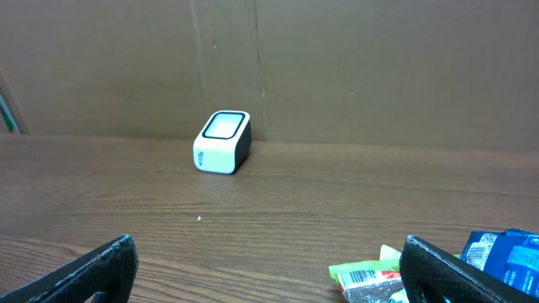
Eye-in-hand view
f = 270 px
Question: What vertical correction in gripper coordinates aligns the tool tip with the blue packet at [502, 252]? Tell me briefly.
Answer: You'd move 7.7 cm down.

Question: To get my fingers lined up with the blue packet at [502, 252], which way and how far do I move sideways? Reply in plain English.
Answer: 16.9 cm to the right to line up with the blue packet at [502, 252].

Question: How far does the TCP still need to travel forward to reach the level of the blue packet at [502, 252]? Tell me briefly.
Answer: Roughly 7.6 cm ahead of the tips.

